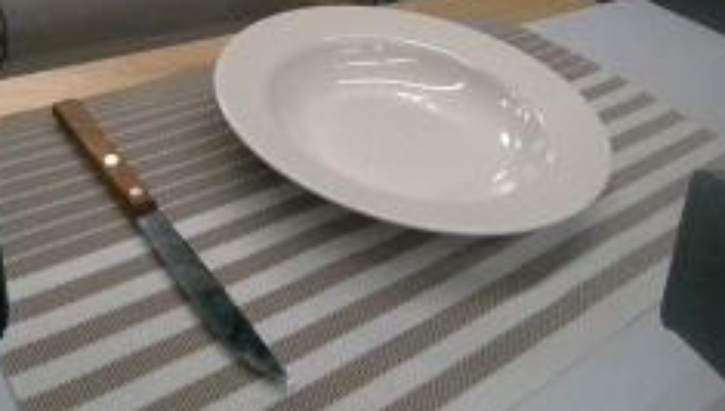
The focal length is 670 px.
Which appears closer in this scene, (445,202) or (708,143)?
(445,202)

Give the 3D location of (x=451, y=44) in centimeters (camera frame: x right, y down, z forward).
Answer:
(5.5, -10.2, 43.6)

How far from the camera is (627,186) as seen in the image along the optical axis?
406mm

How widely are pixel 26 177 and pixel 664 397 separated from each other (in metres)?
0.299

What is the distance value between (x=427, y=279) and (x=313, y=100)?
0.440 feet

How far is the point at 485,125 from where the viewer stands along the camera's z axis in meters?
0.401

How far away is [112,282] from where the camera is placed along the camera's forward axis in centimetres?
27.0

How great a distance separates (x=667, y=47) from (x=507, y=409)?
408 mm

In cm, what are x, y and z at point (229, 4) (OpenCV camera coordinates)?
(-41.8, -63.0, 204.7)

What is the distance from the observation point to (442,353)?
0.929ft

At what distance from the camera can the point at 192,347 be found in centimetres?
25.6

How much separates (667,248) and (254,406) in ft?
0.773

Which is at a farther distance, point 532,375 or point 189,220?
point 189,220

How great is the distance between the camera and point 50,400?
225mm

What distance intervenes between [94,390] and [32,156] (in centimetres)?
14.6

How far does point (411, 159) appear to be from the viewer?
0.374 metres

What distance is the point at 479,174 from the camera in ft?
1.204

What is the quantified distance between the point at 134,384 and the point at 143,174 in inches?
4.87

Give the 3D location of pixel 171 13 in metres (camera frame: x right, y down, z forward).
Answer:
(-0.575, -0.575, 1.933)

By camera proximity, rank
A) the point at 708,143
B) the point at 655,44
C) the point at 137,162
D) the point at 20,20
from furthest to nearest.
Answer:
the point at 20,20 → the point at 655,44 → the point at 708,143 → the point at 137,162

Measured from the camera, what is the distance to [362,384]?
26.2cm

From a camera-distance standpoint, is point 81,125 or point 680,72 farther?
point 680,72

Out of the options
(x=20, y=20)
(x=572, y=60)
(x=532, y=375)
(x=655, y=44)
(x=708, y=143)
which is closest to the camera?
(x=532, y=375)
